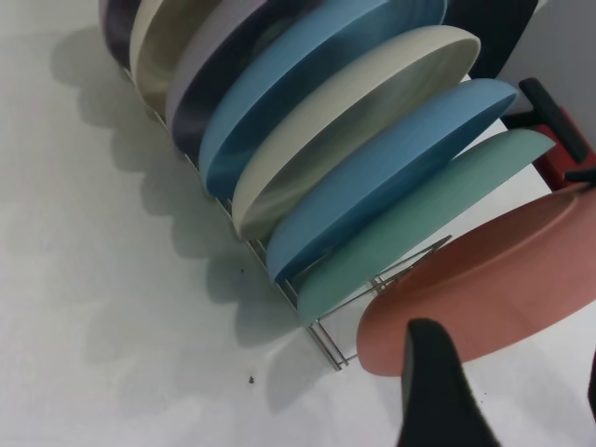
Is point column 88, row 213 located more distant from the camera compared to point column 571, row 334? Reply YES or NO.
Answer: NO.
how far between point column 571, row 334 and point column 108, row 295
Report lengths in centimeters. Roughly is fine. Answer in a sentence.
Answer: Taking depth into account, point column 571, row 334 and point column 108, row 295 are 49 centimetres apart.
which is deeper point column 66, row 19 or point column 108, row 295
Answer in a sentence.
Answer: Seen from the camera, of point column 66, row 19 and point column 108, row 295 the further one is point column 66, row 19.
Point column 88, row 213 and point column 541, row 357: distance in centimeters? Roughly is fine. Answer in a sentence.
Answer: From point column 88, row 213 to point column 541, row 357 it is 46 centimetres.
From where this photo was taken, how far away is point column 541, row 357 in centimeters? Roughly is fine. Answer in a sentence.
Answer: From the viewpoint of this photo, point column 541, row 357 is 59 centimetres away.
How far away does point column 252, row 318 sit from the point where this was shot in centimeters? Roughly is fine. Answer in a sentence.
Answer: From the viewpoint of this photo, point column 252, row 318 is 44 centimetres away.
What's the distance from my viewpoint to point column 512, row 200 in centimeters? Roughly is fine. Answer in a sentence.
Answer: Seen from the camera, point column 512, row 200 lies at a depth of 67 centimetres.
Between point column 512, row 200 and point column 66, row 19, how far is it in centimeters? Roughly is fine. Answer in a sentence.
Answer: The straight-line distance between point column 66, row 19 and point column 512, row 200 is 50 centimetres.
